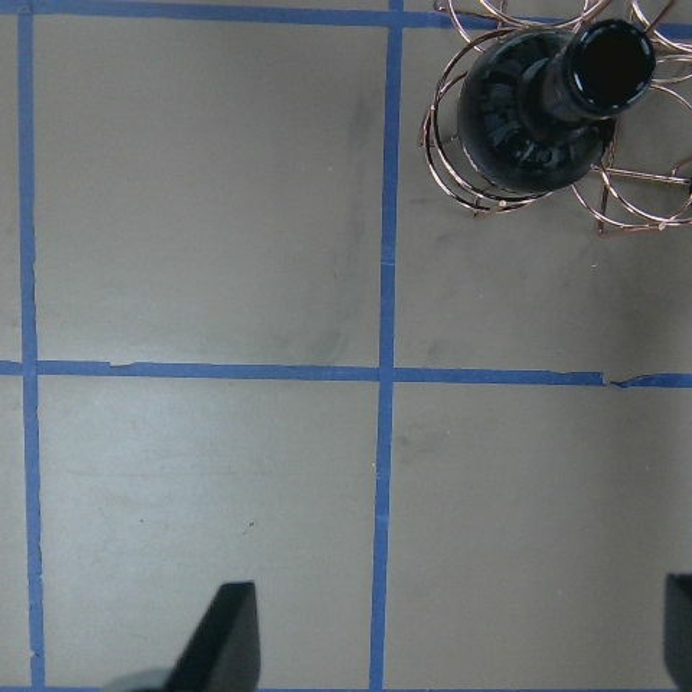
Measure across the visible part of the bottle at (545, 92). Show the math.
True size ≈ 6.6 cm
Edges: (485, 52), (611, 136)
Size in pixels = sqrt((611 - 485)^2 + (136 - 52)^2) = 151 px
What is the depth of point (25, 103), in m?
0.438
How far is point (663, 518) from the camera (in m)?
0.483
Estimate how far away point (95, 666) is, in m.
0.479
